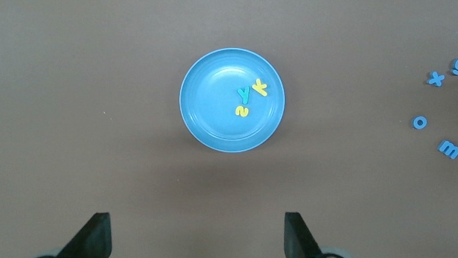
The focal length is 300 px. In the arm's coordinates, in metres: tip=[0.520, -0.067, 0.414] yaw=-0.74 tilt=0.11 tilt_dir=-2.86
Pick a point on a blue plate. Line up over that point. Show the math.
Blue plate: at (231, 111)
Spot straight below the gripper: (223, 101)
Error right in the picture ~ 0.014 m
Error up in the picture ~ -0.020 m
Picture right, in the arm's axes = (cos(yaw), sin(yaw)) = (cos(-0.74), sin(-0.74)) = (0.738, -0.674)
Picture up, in the arm's axes = (-sin(yaw), cos(yaw)) = (0.674, 0.738)
Move = error right * picture right + error up * picture up = 0.014 * (0.738, -0.674) + (-0.020) * (0.674, 0.738) = (-0.003, -0.024) m
Goal = tip + move = (0.520, -0.067) + (-0.003, -0.024) = (0.517, -0.091) m
Length of the move = sqrt((-0.003)**2 + (-0.024)**2) = 0.024 m
Lined up to begin with (within 0.02 m)? 0.024 >= 0.02, so no
